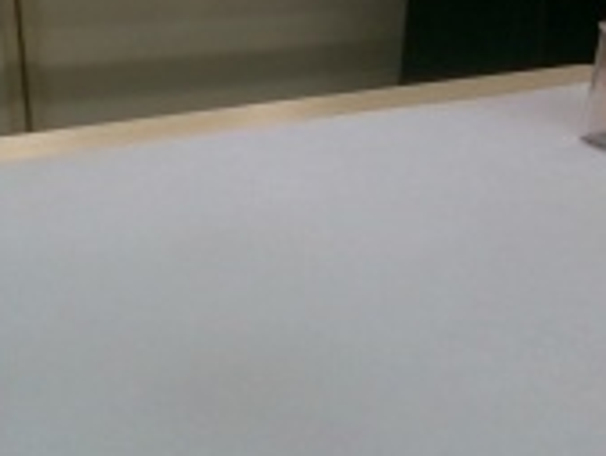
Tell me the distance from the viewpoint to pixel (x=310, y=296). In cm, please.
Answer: 31.1cm
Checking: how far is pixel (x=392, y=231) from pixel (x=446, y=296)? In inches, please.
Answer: 2.3in
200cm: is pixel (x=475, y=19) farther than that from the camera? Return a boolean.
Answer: False
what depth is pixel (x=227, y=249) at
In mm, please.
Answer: 342mm
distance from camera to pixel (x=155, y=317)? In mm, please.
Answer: 289mm
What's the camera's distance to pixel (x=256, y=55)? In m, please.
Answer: 1.744m
